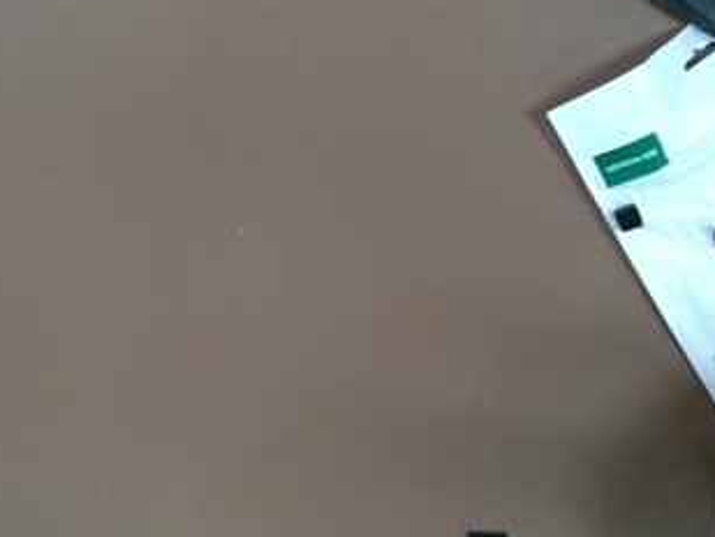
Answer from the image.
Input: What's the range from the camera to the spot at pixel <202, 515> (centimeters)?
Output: 63.2
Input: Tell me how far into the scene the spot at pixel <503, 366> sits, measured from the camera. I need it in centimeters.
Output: 61.8
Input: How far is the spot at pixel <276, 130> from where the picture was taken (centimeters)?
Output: 56.9
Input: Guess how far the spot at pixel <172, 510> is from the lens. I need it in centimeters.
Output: 63.0
